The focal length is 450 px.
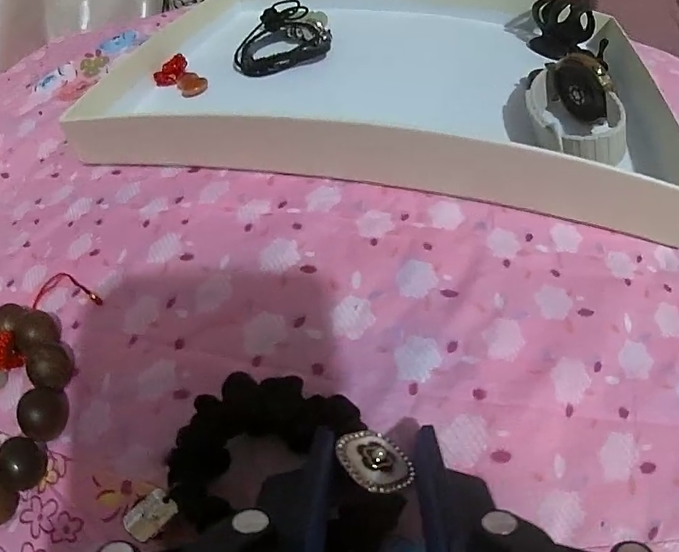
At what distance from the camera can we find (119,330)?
0.516ft

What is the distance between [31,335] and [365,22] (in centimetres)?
31.9

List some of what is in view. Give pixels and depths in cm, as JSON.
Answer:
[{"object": "shallow white tray", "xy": [371, 154], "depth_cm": 18.2}, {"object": "watch", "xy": [577, 91], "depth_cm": 20.6}, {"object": "black hair clip", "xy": [559, 14], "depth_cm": 27.0}, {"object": "black scrunchie", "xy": [255, 404], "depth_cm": 12.6}, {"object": "little pale tag", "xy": [150, 512], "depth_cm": 10.1}, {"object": "small red knot charm", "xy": [178, 75], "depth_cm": 27.6}]

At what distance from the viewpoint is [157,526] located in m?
0.10

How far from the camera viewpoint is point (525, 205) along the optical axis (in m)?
0.18

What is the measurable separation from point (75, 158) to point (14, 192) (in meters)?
0.05

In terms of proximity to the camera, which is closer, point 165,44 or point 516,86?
point 516,86

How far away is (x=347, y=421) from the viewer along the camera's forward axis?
0.410 ft

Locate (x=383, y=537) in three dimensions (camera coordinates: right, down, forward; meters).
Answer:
(0.011, 0.070, 0.105)

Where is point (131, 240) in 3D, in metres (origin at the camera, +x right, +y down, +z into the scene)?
(-0.094, -0.018, 0.187)

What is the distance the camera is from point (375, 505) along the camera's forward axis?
106mm

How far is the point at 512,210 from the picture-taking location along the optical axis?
0.595ft

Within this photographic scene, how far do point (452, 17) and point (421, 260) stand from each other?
272 mm

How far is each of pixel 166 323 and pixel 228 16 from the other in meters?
0.32

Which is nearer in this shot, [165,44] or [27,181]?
[27,181]

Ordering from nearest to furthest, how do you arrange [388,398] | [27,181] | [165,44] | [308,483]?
1. [308,483]
2. [388,398]
3. [27,181]
4. [165,44]

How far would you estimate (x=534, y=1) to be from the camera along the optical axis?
291 mm

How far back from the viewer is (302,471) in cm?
9.5
